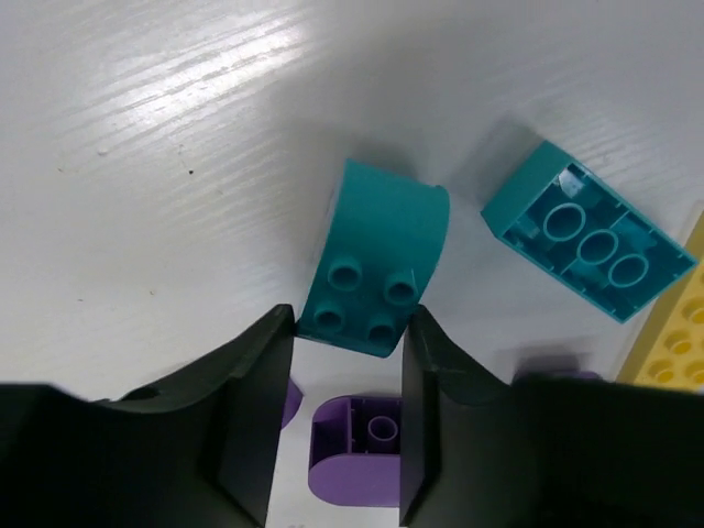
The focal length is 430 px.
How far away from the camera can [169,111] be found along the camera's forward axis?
5.31 inches

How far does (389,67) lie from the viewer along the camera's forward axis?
0.13 meters

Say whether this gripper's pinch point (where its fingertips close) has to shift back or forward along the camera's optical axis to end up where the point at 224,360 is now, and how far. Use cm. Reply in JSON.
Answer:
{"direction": "back", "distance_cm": 5.5}

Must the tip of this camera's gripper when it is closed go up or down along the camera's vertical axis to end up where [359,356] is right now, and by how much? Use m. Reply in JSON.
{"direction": "down", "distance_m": 0.022}

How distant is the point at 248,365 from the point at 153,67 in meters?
0.10

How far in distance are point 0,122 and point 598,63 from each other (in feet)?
0.61

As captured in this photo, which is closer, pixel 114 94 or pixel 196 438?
pixel 196 438

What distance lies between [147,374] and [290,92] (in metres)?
0.14

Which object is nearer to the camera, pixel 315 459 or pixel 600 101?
pixel 600 101

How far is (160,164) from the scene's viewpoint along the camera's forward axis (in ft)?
0.47

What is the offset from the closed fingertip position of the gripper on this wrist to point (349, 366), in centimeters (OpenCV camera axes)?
(0.5, 2.7, 4.3)

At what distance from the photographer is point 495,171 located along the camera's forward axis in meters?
0.15

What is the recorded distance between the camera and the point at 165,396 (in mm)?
71

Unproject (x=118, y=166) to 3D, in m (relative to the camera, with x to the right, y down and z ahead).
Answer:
(-0.078, -0.034, 0.144)

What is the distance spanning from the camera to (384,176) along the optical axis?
12.3cm

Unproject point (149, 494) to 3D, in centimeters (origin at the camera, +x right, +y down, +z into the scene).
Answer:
(-2.4, 2.7, 5.1)

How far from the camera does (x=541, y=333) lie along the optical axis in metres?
0.18

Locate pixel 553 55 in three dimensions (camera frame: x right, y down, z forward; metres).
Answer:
(0.060, -0.064, 0.128)

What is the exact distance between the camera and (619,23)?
0.407ft

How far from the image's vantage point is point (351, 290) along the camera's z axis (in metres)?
0.12

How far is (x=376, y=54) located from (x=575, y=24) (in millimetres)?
58

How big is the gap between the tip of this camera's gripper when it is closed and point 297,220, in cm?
3.7

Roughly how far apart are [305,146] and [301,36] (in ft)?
0.11

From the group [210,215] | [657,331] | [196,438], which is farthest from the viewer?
[657,331]

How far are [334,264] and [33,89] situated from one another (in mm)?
108

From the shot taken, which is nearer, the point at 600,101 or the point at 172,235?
the point at 600,101

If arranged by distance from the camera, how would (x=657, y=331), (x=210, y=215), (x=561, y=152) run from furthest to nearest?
(x=657, y=331) > (x=210, y=215) > (x=561, y=152)
